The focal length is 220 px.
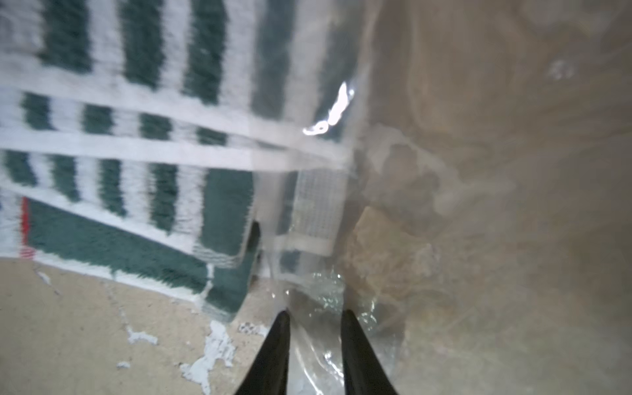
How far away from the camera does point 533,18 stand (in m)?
0.077

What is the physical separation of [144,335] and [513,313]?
0.171 meters

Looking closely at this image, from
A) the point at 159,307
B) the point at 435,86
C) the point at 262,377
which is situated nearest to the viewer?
the point at 262,377

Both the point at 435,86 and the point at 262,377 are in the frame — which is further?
the point at 435,86

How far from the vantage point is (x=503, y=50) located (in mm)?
79

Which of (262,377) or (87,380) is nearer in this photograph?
(262,377)

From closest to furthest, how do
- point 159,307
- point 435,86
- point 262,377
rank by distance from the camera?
point 262,377, point 435,86, point 159,307

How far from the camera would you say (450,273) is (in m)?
0.094

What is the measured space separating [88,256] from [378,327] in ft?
0.406

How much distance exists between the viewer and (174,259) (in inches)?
3.35

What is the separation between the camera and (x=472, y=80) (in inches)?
3.21

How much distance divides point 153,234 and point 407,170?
0.310 feet

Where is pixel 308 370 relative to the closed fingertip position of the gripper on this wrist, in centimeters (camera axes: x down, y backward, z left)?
(2.7, -1.1, 0.3)

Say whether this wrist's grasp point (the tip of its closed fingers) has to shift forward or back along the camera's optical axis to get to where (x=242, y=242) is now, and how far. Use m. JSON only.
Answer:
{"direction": "back", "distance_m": 0.023}

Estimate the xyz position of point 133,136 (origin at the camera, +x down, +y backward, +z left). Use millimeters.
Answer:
(-15, -60, 49)

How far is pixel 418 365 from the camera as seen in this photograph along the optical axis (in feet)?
0.337

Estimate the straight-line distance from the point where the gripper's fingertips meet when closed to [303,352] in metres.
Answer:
0.021

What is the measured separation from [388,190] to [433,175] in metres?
0.018

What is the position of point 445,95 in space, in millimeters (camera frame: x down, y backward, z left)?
(-35, -83, -49)

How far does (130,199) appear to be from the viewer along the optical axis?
69 mm

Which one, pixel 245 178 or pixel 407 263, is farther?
pixel 407 263

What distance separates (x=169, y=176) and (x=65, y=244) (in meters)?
0.059

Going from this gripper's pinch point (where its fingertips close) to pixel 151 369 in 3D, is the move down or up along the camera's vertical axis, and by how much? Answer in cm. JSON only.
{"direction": "down", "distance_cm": 3.1}

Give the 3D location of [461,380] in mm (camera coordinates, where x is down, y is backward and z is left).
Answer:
(79, -103, -69)

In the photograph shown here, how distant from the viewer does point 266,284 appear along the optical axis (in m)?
0.100

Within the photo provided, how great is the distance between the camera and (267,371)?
6.4 cm

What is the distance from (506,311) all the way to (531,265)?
0.84 inches
